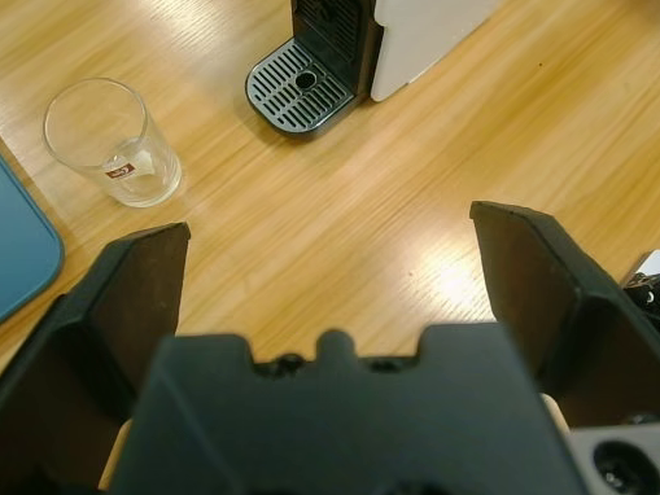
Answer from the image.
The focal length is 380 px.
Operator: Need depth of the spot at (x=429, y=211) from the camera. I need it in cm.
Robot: 35 centimeters
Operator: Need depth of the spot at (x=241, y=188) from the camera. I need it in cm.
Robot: 35 centimeters
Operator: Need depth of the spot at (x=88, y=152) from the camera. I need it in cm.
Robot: 32 centimeters
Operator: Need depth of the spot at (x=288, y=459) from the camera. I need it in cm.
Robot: 4 centimeters
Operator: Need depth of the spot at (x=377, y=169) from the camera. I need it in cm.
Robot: 36 centimeters
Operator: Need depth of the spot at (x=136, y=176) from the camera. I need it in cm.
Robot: 29 centimeters
